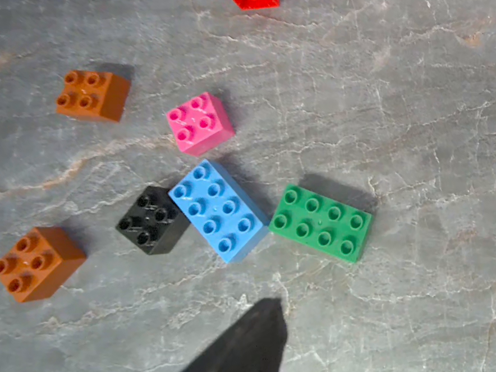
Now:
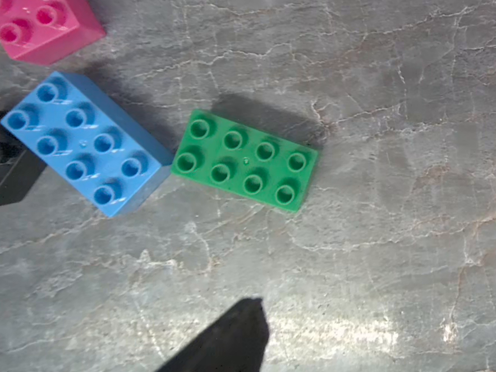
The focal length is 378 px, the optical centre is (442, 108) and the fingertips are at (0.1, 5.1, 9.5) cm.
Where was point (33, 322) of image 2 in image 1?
[164, 348]
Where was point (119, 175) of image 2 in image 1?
[235, 231]
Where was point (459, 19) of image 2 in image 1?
[481, 111]
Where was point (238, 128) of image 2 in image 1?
[316, 196]
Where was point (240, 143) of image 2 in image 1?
[317, 208]
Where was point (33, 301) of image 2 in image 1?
[166, 331]
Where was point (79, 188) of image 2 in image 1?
[209, 240]
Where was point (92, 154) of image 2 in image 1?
[220, 216]
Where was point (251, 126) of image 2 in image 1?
[325, 196]
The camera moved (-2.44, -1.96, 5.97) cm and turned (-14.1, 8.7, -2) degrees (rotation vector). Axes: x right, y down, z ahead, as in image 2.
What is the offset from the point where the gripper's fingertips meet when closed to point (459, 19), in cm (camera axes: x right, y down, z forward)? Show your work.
In image 1: (481, 111)
Lens distortion: small
Without the rotation = (481, 111) rotated by (14.1, -8.7, 2) degrees = (425, 17)
Shift in x = 425 - 459 = -34 px
Pixels from centre = 425 - 442 = -17 px
Depth = (focal length · move right - pixels from centre · move ahead) / shift = (378 · (-2.44) - (-17) · 5.97) / (-34) = (-922.32 - (-101.49)) / (-34) = -820.83 / (-34) = 24.1 cm
Right of the camera ≈ 1.1 cm
Down from the camera ≈ -5.3 cm
From the fingertips = (right, down, depth) - fingertips = (1.1, -5.3, 24.1) - (0.1, 5.1, 9.5) = (1.0, -10.4, 14.6) cm
Between the fingers? no
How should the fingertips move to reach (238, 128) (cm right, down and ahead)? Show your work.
In image 1: (316, 196)
Lens distortion: small, but non-square pixels can throw off triangulation
Depth by eye ≈ 19.2 cm
Right of the camera = (x - centre x) · depth / focal length = (238 - 442) · 19.2 / 378 = -10.4 cm
Down from the camera = (y - centre y) · depth / focal length = (128 - 108) · 19.2 / 378 = 1.0 cm
From the fingertips = (right, down, depth) - fingertips = (-10.4, 1.0, 19.2) - (0.1, 5.1, 9.5) = (-10.5, -4.1, 9.7) cm
Between the fingers? no
